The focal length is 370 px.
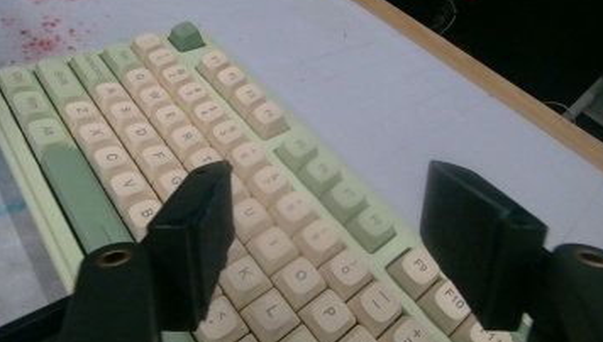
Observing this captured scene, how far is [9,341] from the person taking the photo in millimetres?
59

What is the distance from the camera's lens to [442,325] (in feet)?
0.501

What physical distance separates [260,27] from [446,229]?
12.21 inches

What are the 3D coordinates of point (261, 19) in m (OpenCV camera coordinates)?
(-0.039, -0.149, 0.363)

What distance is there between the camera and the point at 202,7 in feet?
1.151

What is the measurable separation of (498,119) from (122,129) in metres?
0.311

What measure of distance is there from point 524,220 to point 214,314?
0.364 ft

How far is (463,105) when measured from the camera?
338 mm

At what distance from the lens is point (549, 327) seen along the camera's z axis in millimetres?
62

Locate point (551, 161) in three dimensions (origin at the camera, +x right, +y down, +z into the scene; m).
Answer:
(0.211, -0.008, 0.311)

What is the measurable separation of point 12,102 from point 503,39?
1.781 m

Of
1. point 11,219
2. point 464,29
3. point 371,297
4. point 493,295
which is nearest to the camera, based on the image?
point 493,295

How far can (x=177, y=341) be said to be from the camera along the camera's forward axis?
130 millimetres

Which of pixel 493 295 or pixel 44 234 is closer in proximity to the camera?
pixel 493 295

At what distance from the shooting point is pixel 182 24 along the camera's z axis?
251mm

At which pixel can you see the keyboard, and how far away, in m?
(221,134), 0.196 m

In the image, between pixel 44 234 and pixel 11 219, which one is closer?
pixel 44 234

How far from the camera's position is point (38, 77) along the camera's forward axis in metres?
0.208
